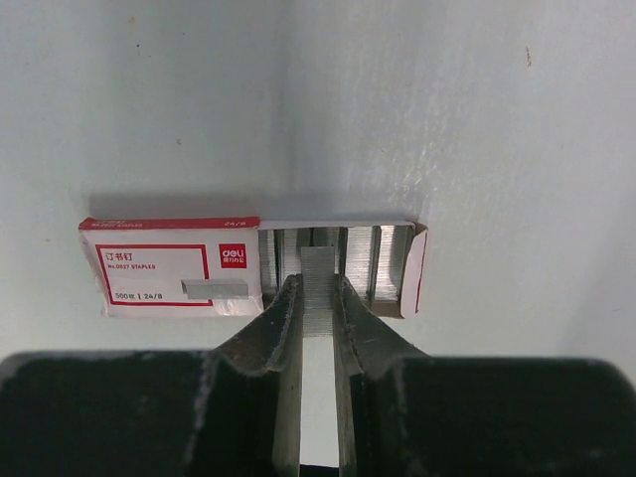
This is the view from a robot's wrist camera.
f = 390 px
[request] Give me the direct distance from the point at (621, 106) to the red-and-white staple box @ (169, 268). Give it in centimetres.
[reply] I get 17.4cm.
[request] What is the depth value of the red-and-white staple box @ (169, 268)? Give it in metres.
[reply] 0.148m from the camera.
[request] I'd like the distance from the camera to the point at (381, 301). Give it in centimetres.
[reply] Roughly 16.2cm from the viewpoint.
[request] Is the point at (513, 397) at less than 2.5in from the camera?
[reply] yep
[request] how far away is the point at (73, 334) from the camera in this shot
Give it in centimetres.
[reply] Estimated at 17.3cm.
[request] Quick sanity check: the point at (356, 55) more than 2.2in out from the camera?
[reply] yep
